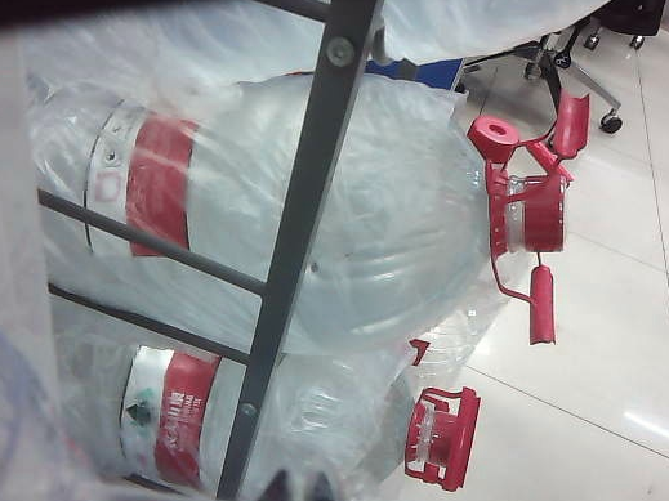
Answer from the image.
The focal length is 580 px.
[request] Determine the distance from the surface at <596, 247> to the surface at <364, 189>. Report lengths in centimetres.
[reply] About 106.8 centimetres, straight-line.
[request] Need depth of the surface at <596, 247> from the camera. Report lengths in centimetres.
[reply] It's 129.1 centimetres away.
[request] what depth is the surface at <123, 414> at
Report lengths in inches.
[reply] The depth is 23.4 inches.
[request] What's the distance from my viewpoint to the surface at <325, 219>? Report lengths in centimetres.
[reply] I'd say 38.2 centimetres.
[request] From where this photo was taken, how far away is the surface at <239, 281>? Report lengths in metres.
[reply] Close to 0.367 metres.
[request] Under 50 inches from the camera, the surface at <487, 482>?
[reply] yes
